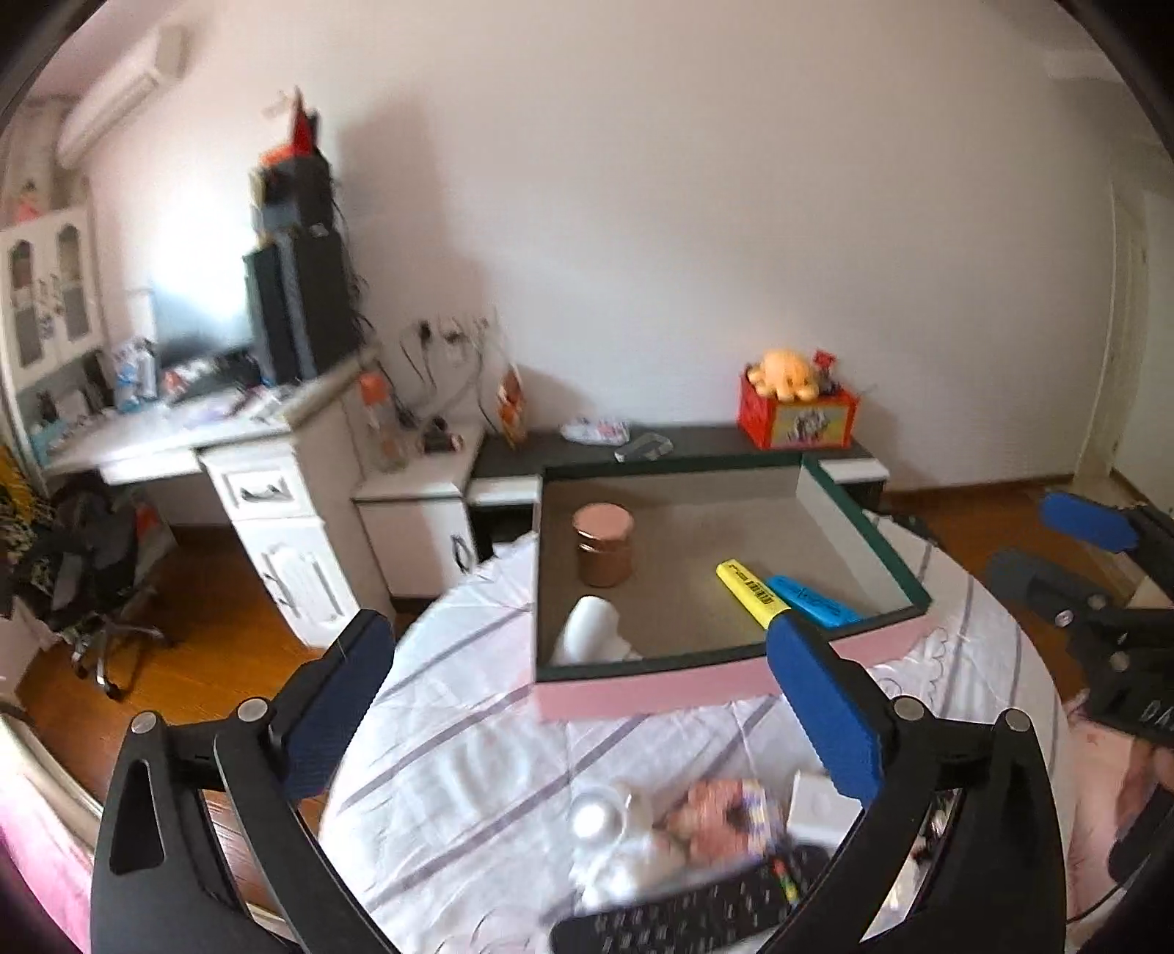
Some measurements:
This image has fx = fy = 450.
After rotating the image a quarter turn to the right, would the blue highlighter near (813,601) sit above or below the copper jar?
below

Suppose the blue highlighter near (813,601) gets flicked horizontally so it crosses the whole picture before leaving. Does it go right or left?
left

